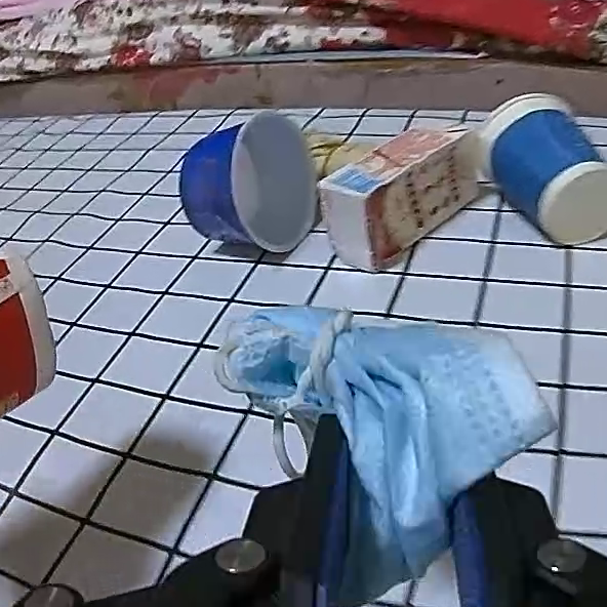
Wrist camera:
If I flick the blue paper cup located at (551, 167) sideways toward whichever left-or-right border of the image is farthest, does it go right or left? left
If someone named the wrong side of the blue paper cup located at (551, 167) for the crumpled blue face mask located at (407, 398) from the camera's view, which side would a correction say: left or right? left
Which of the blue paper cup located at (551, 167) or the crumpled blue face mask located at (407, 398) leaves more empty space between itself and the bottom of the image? the blue paper cup
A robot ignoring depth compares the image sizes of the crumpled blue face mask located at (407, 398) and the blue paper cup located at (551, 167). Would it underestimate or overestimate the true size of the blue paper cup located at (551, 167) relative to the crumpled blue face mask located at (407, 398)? underestimate
